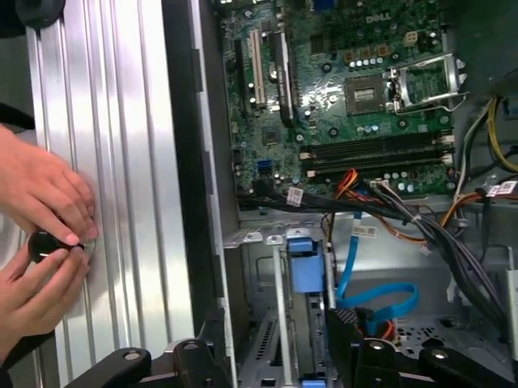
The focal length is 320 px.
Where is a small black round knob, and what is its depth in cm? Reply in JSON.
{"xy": [48, 243], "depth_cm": 39.2}
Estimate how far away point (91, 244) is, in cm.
43.7
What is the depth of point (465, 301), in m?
0.30
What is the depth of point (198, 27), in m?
0.23
